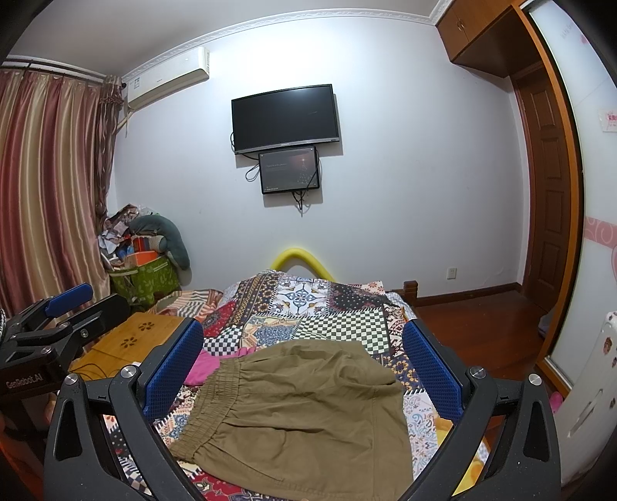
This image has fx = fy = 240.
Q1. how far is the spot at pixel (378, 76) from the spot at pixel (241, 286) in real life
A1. 1.70 m

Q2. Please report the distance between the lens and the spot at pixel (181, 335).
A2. 0.09 m

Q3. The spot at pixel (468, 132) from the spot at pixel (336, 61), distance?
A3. 1.16 m

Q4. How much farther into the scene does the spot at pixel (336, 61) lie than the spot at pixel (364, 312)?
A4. 0.59 m

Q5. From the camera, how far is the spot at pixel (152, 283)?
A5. 1.48 m

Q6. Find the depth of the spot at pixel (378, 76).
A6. 1.32 m

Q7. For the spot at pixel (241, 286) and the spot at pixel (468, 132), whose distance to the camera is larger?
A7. The spot at pixel (468, 132)

